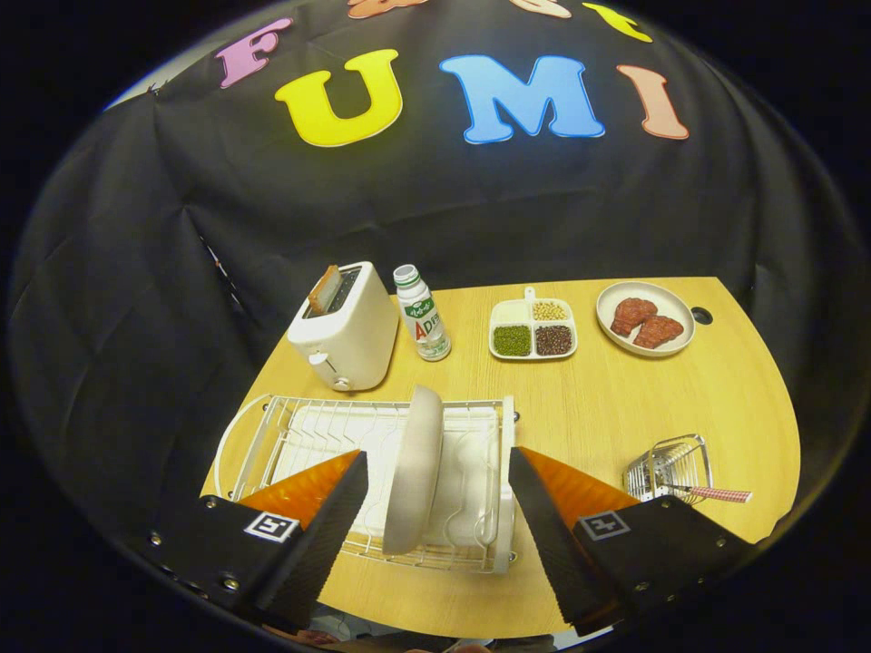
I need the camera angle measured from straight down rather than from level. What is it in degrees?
48°

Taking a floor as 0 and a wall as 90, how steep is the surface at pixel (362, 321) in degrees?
87°

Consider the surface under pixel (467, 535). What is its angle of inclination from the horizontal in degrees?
6°

